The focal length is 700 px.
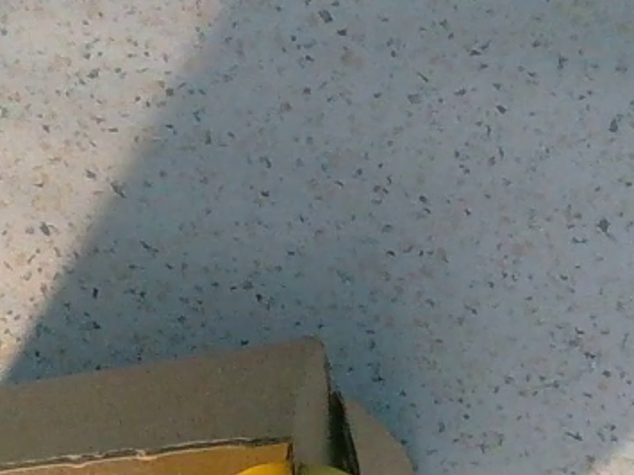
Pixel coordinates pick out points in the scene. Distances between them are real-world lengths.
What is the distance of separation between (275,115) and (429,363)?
9.7cm

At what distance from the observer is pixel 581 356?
8.91 inches

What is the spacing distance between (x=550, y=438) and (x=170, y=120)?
16.5 cm

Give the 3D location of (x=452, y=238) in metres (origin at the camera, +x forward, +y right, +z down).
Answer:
(0.230, 0.044, 0.000)

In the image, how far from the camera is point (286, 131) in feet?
0.772

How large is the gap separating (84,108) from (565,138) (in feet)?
0.532

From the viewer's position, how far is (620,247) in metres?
0.224

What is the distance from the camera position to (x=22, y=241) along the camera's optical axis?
0.249m

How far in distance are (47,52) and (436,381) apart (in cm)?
17.7

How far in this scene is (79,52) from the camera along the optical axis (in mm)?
244

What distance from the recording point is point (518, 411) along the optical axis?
0.753 feet

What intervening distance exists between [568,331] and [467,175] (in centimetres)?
5.9

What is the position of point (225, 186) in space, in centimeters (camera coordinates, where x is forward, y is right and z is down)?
(23.9, -3.1, -1.7)

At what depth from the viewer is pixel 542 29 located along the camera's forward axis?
22.4 cm

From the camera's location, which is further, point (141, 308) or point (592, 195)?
point (141, 308)

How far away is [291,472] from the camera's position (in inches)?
3.40

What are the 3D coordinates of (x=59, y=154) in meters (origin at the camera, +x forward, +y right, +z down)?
(0.246, -0.092, -0.030)

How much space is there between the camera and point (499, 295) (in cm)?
22.9
